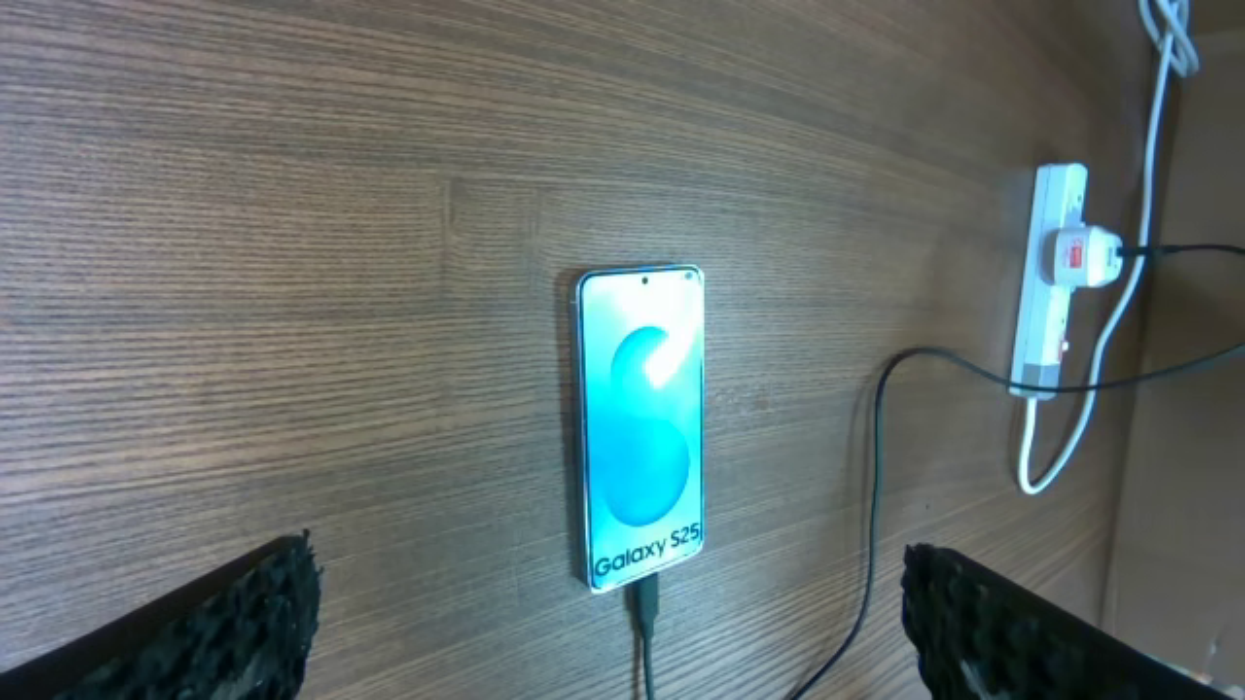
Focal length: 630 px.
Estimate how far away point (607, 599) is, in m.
0.30
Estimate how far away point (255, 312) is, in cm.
19.6
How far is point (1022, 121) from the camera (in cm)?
50.8
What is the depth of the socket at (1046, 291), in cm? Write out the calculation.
True size ≈ 18.9 cm
Edges: (1035, 384), (1063, 165)
Size in pixels = √((1063 - 1035)² + (384 - 165)²) = 221 px
Distance from the camera = focal length · true size / size in pixels = 630 · 18.9 / 221 = 53.9 cm
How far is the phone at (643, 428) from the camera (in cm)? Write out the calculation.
True size ≈ 14.4 cm
Edges: (637, 268), (650, 572)
Size in pixels = √((650 - 637)² + (572 - 268)²) = 304 px
Distance from the camera = focal length · true size / size in pixels = 630 · 14.4 / 304 = 29.8 cm
